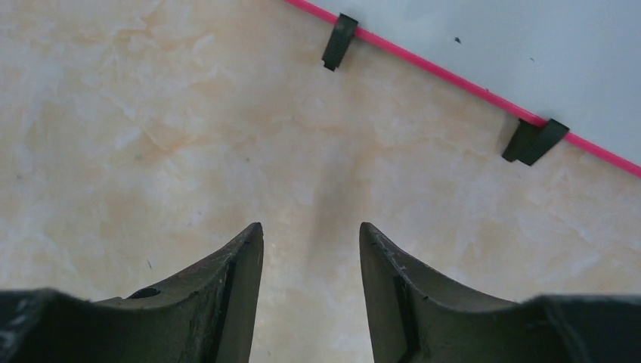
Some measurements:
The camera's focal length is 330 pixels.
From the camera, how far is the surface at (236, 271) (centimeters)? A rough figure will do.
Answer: approx. 9cm
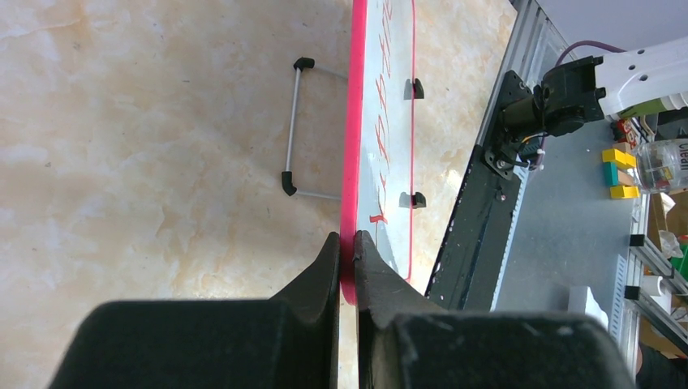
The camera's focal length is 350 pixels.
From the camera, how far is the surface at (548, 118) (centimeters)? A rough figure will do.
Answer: approx. 49cm
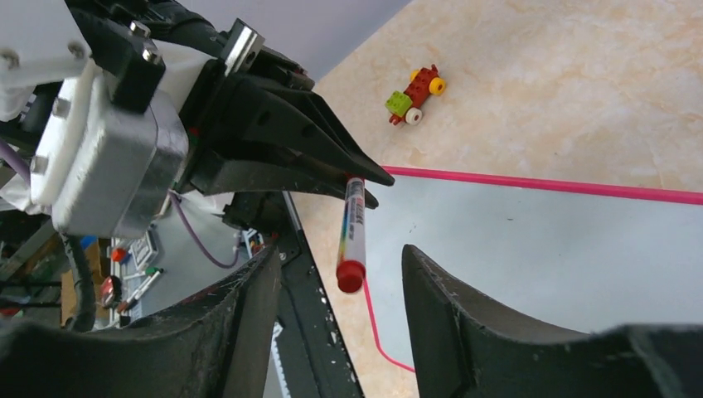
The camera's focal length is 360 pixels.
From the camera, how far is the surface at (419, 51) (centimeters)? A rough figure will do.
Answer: approx. 67cm
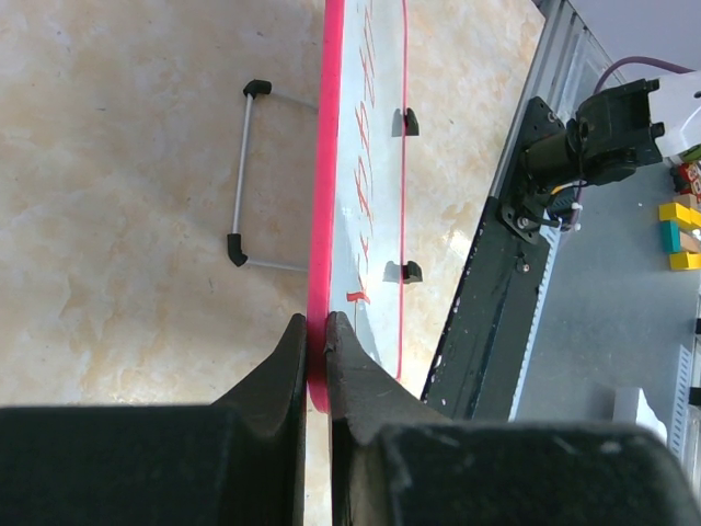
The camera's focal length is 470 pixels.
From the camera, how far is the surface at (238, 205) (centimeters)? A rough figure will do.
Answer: approx. 37cm
